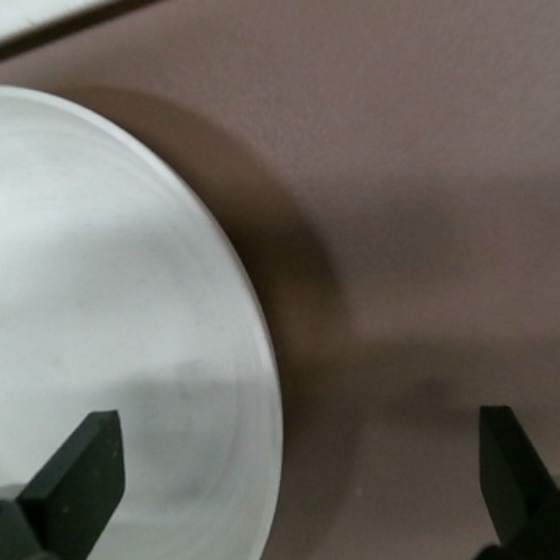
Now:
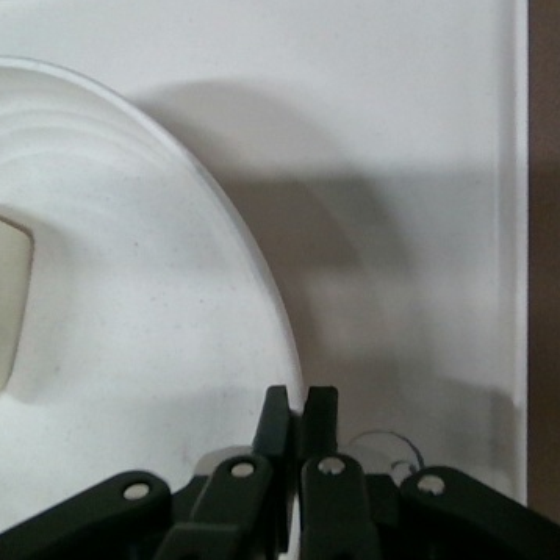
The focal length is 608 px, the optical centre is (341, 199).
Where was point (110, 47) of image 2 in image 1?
out of view
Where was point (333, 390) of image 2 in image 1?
on the gripper
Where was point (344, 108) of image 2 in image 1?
out of view
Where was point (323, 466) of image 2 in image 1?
on the gripper
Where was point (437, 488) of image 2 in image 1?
on the gripper
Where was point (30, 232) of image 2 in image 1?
out of view
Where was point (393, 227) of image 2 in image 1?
out of view
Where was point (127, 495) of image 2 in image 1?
on the gripper
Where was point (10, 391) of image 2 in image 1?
out of view
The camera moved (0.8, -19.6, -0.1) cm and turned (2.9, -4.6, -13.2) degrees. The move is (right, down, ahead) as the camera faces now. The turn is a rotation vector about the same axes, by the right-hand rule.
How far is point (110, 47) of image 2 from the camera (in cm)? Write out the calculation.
Same point in image 1: out of view, so can't triangulate
Depth by eye ≈ 22.1 cm
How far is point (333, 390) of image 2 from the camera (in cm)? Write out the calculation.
Same point in image 1: it moves with the camera, so can't triangulate
Depth by eye ≈ 15.6 cm
